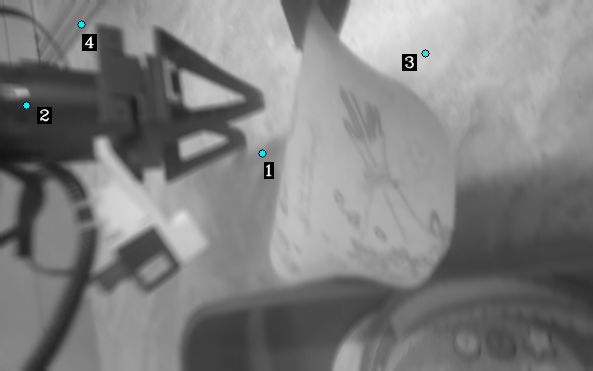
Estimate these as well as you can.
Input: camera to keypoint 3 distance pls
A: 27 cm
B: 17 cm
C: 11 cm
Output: B
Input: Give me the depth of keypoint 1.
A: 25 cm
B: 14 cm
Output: A
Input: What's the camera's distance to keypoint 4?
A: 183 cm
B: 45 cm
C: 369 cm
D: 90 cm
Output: B
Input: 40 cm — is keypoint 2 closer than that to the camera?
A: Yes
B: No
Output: A
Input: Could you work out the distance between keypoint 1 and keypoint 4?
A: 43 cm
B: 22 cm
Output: A
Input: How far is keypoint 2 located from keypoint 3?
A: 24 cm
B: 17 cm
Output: A
